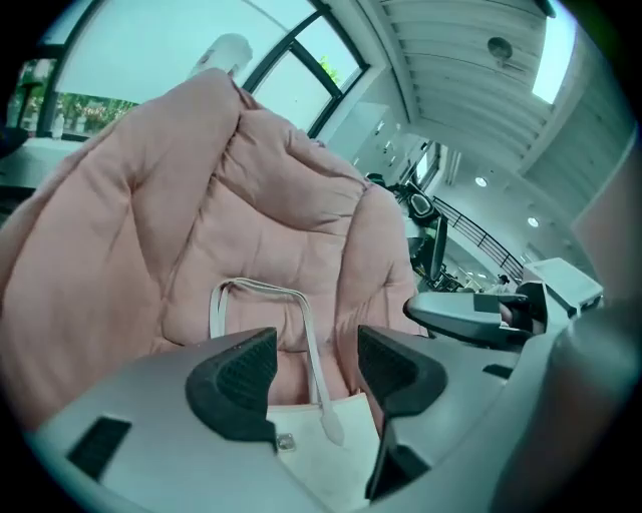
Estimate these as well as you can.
The range from the camera to point <202, 336> is 8 inches.
The Euclidean distance from point <202, 336> to point <235, 277> measures 5 inches.
From where the picture was taken, point <342, 170> is about 15 inches away.
The photo places point <415, 244> at a depth of 40 inches.
Seen from the camera, point <351, 260> lies at a depth of 16 inches.
The camera is separated from point <265, 273> by 13 inches.
